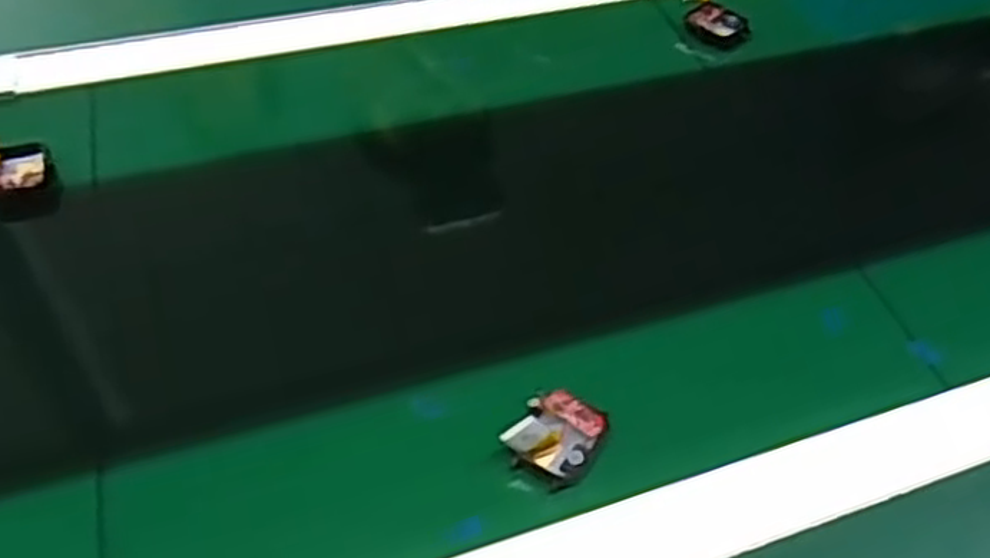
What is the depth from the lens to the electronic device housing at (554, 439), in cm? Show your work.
Edges: (511, 425), (586, 471)
Actual span parallel to the image plane ≈ 4.2 cm
Span in the image = √((586 − 511)² + (471 − 425)²) = 88 px
Focal length ≈ 950 px
Distance from the camera = focal length × actual span / span in the image = 950 × 4.2 / 88 = 45.3 cm
